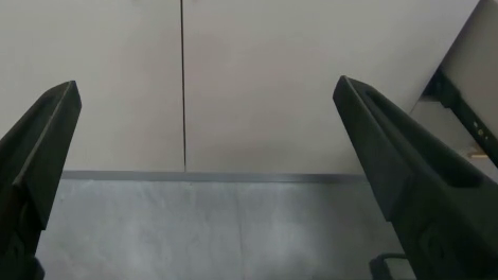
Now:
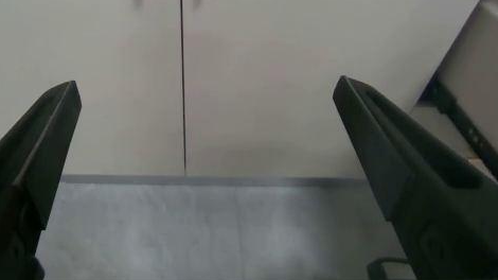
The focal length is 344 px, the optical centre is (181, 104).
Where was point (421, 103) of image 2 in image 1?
[424, 98]
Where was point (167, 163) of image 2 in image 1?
[167, 160]
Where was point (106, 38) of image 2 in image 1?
[105, 33]
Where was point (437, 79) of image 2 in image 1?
[441, 73]
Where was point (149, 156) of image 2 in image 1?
[149, 152]
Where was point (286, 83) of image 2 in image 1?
[287, 78]
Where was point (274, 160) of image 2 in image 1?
[275, 157]
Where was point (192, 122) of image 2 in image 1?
[192, 118]
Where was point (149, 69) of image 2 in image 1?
[149, 64]
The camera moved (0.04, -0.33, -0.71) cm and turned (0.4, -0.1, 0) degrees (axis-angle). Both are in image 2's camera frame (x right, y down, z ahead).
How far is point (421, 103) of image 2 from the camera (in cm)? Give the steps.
Match in image 1: (424, 98)
Lens distortion: too large to triangulate
Depth ≈ 58.0 cm
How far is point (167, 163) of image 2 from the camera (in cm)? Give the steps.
Match in image 1: (167, 160)
Lens distortion: small
Corrected for the turn = (167, 160) rotated by (-0.4, 0.1, 0) degrees = (168, 162)
Shift in x = 168 − 167 = 1 px, too small to triangulate
Depth ≈ 70.6 cm
